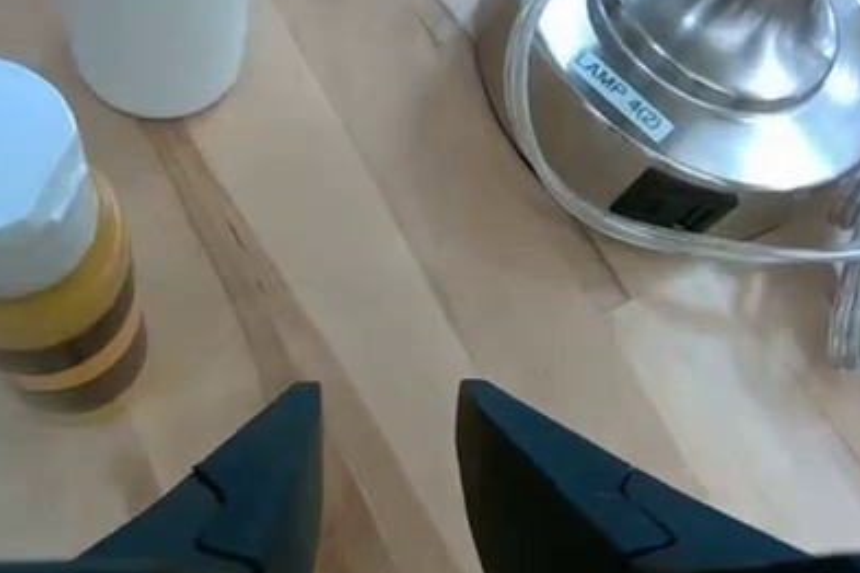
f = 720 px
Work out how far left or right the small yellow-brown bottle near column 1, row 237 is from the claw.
It comes to 5.2 cm to the left.

